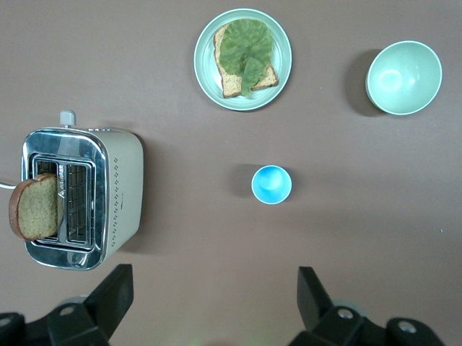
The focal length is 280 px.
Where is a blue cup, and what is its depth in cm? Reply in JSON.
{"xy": [271, 183], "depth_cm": 62.1}
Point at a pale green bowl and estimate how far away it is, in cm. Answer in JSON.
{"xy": [405, 75], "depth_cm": 56.0}
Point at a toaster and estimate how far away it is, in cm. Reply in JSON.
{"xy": [95, 162], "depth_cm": 46.3}
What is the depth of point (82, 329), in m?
0.090
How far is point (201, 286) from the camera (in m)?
0.680
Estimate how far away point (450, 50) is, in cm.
55.9
